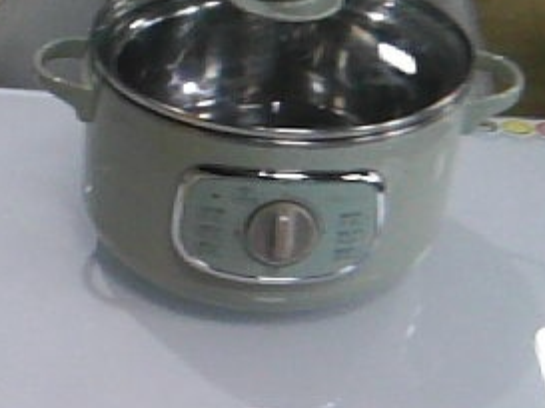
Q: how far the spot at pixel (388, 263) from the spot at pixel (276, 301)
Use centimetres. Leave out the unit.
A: 7.2
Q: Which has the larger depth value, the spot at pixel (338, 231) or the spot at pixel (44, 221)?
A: spot at pixel (44, 221)
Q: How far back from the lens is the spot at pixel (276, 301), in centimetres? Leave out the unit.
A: 59.6
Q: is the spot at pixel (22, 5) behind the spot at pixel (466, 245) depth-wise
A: yes
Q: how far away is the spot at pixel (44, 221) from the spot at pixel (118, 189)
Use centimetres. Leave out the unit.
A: 12.4
